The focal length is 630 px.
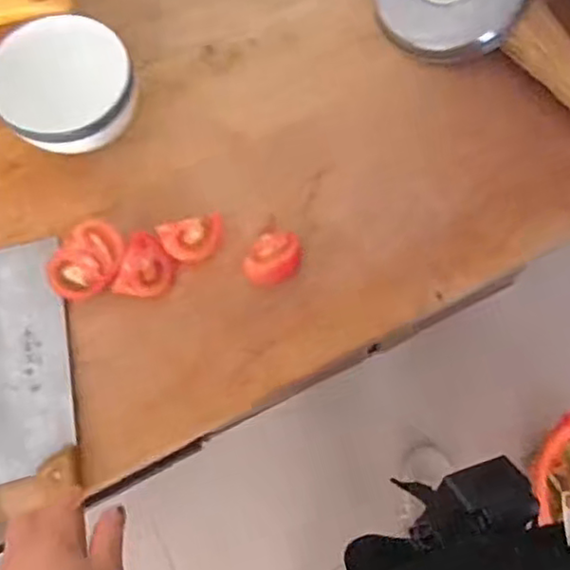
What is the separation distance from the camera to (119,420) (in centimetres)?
57.7

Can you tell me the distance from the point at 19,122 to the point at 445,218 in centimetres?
41.0

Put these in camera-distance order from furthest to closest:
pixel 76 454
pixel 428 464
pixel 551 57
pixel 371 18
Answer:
pixel 428 464
pixel 371 18
pixel 551 57
pixel 76 454

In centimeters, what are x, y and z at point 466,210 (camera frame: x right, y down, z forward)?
(18.3, -7.6, 62.1)

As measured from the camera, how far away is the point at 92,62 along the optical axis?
602mm

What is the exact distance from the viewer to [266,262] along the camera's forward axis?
0.586 meters

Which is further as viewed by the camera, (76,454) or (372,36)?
(372,36)

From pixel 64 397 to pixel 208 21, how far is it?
42.5cm

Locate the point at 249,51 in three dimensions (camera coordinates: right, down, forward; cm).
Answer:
(-3.8, -25.7, 69.2)

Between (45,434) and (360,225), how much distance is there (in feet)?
1.122

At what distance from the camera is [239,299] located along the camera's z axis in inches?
23.78

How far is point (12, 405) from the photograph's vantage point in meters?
0.588

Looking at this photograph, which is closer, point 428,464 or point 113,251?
point 113,251

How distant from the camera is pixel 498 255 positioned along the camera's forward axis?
0.599 m

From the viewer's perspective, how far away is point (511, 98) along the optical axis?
25.30 inches

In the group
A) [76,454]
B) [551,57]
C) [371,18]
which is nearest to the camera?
[76,454]

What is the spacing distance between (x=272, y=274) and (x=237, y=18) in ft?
1.032

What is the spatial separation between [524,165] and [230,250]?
309mm

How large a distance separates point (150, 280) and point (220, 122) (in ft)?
0.614

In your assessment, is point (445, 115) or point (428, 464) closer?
point (445, 115)

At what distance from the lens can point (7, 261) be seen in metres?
0.630

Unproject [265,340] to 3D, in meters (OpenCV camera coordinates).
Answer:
(-0.018, 0.052, 0.595)

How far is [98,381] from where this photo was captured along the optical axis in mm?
593
